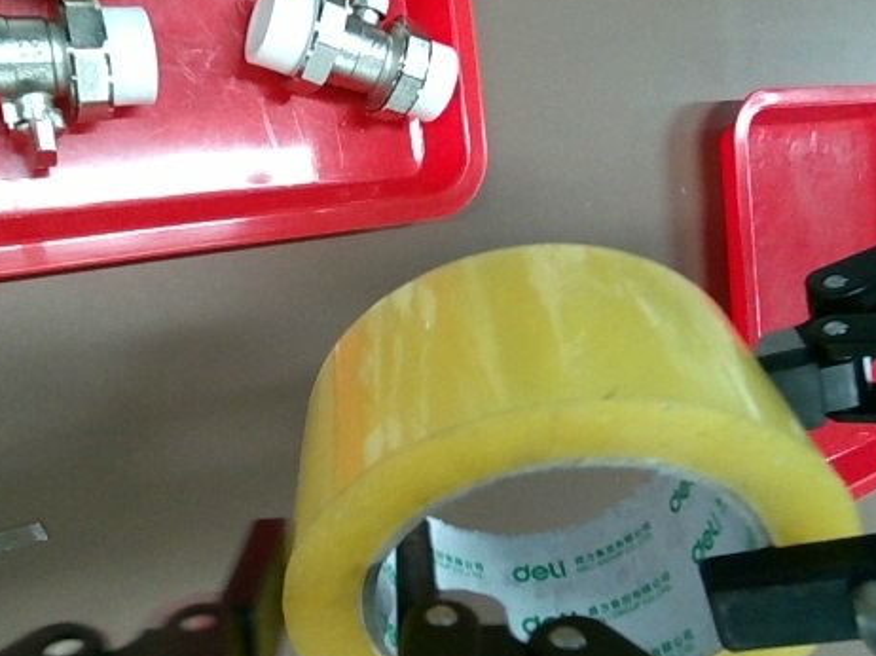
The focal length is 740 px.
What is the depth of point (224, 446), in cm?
37.9
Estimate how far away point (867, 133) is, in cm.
64.1
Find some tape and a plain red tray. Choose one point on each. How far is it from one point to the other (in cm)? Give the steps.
Tape: pixel (577, 361), depth: about 11.8 cm
Plain red tray: pixel (236, 162), depth: about 37.5 cm
Gap across the image: about 13.1 cm
Depth gap = 37.5 - 11.8 = 25.7 cm
Distance = sqrt(gap across the image^2 + depth gap^2) = sqrt(13.1^2 + 25.7^2) = 28.8 cm
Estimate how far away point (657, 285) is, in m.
0.140
